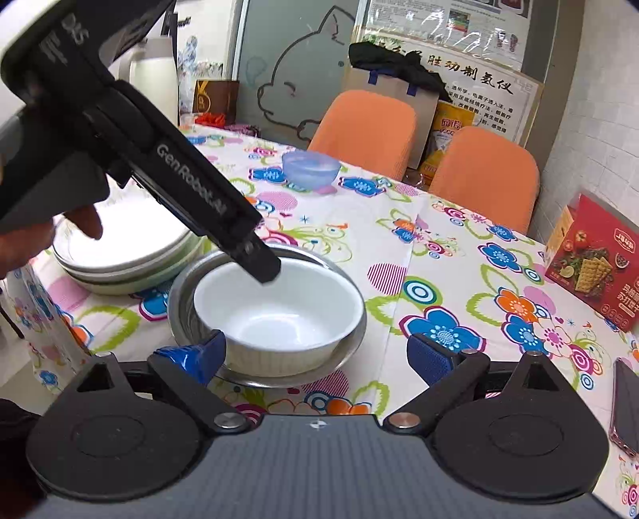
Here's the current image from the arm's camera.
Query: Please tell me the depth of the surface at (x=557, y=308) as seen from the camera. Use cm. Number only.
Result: 33.7
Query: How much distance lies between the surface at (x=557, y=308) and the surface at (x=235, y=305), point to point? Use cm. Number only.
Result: 43.5
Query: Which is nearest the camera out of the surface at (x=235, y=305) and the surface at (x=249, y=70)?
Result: surface at (x=235, y=305)
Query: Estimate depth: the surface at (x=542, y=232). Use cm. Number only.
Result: 95.6
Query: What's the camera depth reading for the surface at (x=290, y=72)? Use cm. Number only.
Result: 149.1
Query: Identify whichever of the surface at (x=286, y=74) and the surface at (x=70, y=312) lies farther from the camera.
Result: surface at (x=286, y=74)
